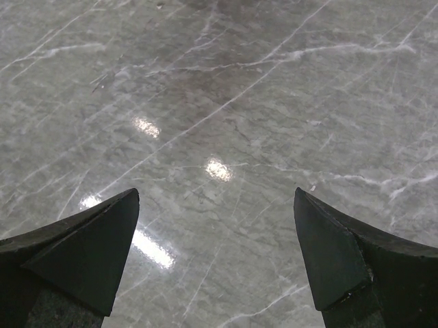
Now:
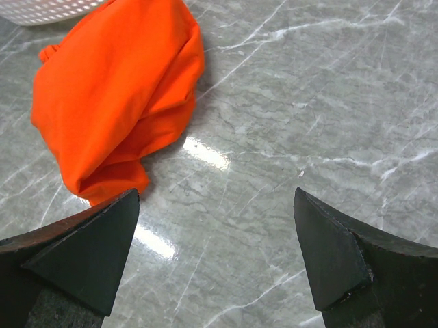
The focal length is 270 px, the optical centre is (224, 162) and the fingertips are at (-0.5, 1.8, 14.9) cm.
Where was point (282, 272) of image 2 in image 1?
[290, 284]
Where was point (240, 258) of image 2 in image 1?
[250, 267]
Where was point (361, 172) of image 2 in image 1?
[370, 190]
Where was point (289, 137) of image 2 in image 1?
[302, 152]
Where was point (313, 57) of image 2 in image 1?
[327, 78]
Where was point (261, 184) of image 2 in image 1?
[273, 196]
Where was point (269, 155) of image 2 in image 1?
[283, 169]
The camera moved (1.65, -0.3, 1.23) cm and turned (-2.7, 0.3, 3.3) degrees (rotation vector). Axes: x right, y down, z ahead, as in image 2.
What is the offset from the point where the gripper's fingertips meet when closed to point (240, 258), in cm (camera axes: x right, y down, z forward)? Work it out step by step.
In image 1: (250, 267)
Lens distortion: small
Corrected for the turn = (250, 267) rotated by (2.7, -0.3, -3.3) degrees = (254, 251)
Parallax in x = 254 - 240 = 14 px
Pixels from centre = 254 - 224 = 30 px
Depth = (focal length × move right - pixels from centre × move ahead) / parallax = (270 × 1.65 - 30 × 1.23) / 14 = (445.5 - 36.9) / 14 = 408.6 / 14 = 29.2 cm
Right of the camera = (x - centre x) × depth / focal length = (240 - 224) × 29.2 / 270 = 1.7 cm
Down from the camera = (y - centre y) × depth / focal length = (258 - 162) × 29.2 / 270 = 10.4 cm
Offset = (right, down, depth) - fingertips = (1.7, 10.4, 29.2) - (-0.5, 1.8, 14.9) = (2.2, 8.6, 14.3) cm
Between the fingers? no
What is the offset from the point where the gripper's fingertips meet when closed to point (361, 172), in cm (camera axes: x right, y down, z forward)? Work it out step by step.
In image 1: (370, 190)
Lens distortion: small
Corrected for the turn = (370, 190) rotated by (2.7, -0.3, -3.3) degrees = (369, 169)
Parallax in x = 369 - 361 = 8 px, too small to triangulate
Depth ≈ 29.5 cm
Right of the camera = (x - centre x) × depth / focal length = (361 - 224) × 29.5 / 270 = 15.0 cm
Down from the camera = (y - centre y) × depth / focal length = (172 - 162) × 29.5 / 270 = 1.1 cm
Offset = (right, down, depth) - fingertips = (15.0, 1.1, 29.5) - (-0.5, 1.8, 14.9) = (15.5, -0.7, 14.6) cm
Between the fingers? no
